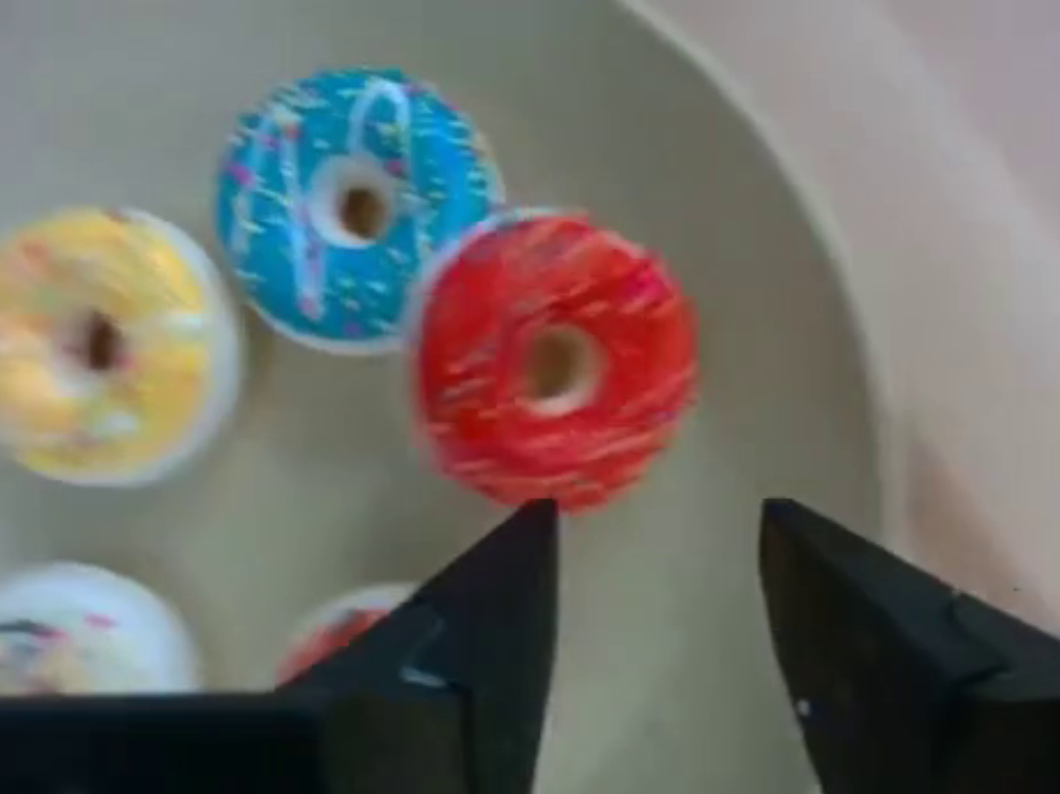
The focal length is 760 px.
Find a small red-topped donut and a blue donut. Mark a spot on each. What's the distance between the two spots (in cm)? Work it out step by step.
Small red-topped donut: at (553, 319), depth ≈ 11.9 cm
Blue donut: at (354, 137), depth ≈ 12.2 cm
Offset in the image plane ≈ 4.5 cm
Depth offset = 12.2 - 11.9 = 0.3 cm
Distance = √(offset in the image plane² + depth offset²) = √(4.5² + 0.3²) = 4.5 cm
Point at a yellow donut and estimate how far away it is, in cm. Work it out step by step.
Location: (91, 338)
Opposite edges: (21, 459), (178, 234)
Apparent span = √((178 - 21)² + (459 - 234)²) = 274 px
Actual span ≈ 4.9 cm
Distance = focal length · actual span / apparent span = 760 · 4.9 / 274 = 13.6 cm
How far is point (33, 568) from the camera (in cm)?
14.3
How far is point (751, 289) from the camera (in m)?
0.136
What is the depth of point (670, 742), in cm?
13.5
